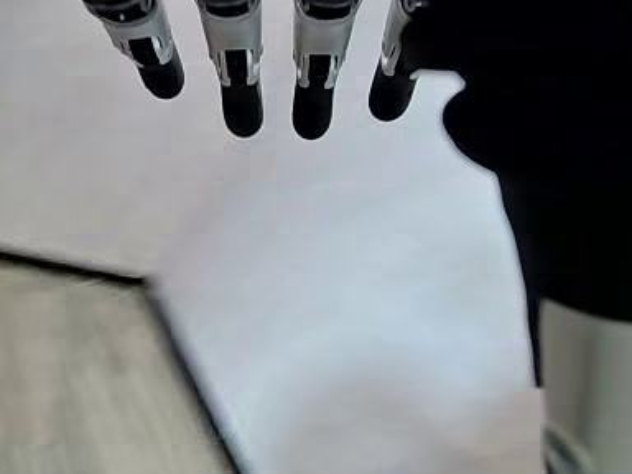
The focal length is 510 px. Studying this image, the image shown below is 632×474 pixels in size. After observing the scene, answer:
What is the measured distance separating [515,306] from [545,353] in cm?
70.7

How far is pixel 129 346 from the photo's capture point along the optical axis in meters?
1.08

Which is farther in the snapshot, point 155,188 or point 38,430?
point 155,188

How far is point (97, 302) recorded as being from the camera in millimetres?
1127

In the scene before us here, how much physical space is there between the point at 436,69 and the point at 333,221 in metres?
0.89

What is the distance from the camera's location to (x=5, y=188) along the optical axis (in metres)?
1.00

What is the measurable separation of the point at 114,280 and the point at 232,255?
14.16 inches

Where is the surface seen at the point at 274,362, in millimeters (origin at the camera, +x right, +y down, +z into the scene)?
(-79, 236, 957)

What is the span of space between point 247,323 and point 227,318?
0.184ft

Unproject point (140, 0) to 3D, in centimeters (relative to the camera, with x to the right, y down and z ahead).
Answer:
(-4.1, -5.5, 11.8)

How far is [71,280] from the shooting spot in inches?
44.66

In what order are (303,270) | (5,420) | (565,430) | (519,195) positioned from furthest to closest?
1. (303,270)
2. (5,420)
3. (565,430)
4. (519,195)

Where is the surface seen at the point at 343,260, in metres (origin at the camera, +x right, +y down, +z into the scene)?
(0.049, 0.043, 0.931)

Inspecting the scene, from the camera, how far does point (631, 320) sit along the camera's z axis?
0.262 feet

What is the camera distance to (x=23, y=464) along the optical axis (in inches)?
29.54

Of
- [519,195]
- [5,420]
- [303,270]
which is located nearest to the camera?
[519,195]

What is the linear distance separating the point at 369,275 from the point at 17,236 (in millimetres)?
771

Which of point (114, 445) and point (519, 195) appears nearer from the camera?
point (519, 195)

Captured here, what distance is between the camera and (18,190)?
39.87 inches

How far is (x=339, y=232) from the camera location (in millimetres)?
952

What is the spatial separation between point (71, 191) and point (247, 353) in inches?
20.01

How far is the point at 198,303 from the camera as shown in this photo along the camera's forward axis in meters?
1.12
